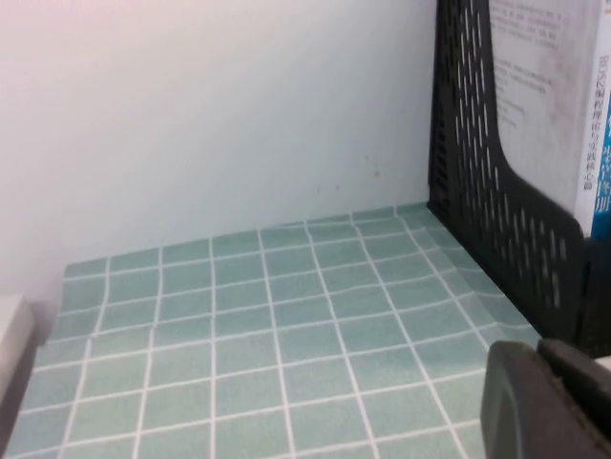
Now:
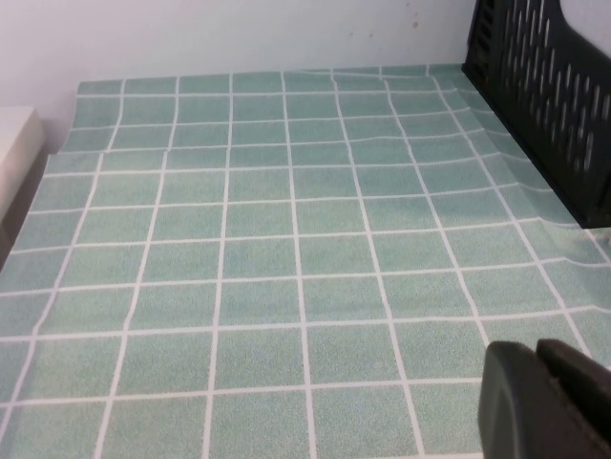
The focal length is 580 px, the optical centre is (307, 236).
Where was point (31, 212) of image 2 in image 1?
[21, 412]
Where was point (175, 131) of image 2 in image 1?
[160, 304]
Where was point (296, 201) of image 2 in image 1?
[283, 366]
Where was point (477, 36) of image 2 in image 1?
[436, 178]
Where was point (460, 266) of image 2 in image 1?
[453, 422]
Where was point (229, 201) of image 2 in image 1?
[217, 375]
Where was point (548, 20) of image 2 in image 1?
[496, 168]
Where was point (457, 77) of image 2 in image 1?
[424, 215]
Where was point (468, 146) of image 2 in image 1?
[443, 288]
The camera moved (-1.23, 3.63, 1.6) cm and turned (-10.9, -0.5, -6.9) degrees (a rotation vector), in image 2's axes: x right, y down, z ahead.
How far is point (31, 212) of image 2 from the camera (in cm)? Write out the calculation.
Match in image 1: (21, 412)
Lens distortion: small
With the camera's turn undone = (21, 412) rotated by (10.9, 0.5, 6.9) degrees = (25, 263)
Shift in y = 263 - 212 = 51 px
Pixels from centre = 263 - 236 = 27 px
Depth = (focal length * move down - pixels from centre * move ahead) / shift = (580 * 3.63 - 27 * 1.6) / 51 = (2105.4 - 43.2) / 51 = 2062.2 / 51 = 40.4 cm
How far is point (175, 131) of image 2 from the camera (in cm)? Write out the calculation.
Match in image 1: (160, 304)
Lens distortion: small
With the camera's turn undone = (160, 304) rotated by (10.9, 0.5, 6.9) degrees = (165, 176)
Shift in y = 176 - 131 = 45 px
Pixels from centre = 176 - 236 = -60 px
Depth = (focal length * move down - pixels from centre * move ahead) / shift = (580 * 3.63 - (-60) * 1.6) / 45 = (2105.4 - (-96)) / 45 = 2201.4 / 45 = 48.9 cm
